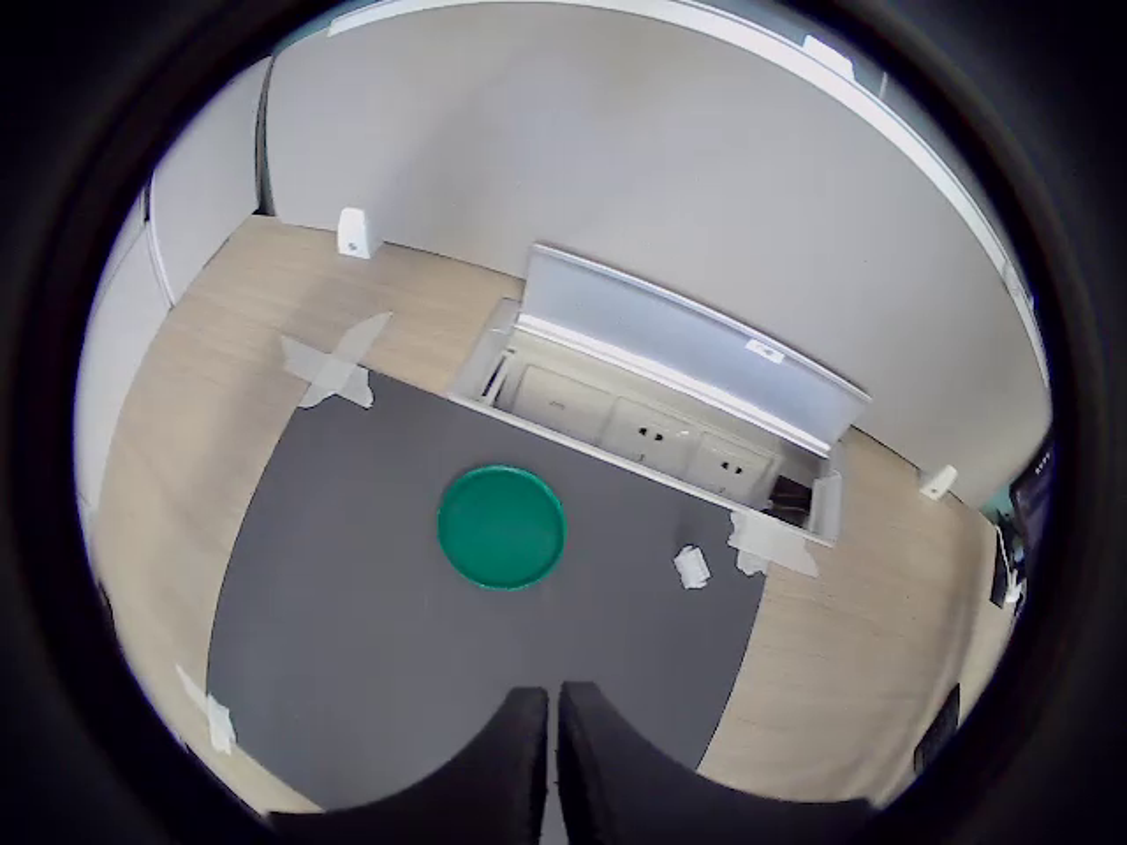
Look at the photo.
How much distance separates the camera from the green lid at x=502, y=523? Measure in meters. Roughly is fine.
about 0.33 m
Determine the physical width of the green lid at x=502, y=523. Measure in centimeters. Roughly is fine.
about 9 cm
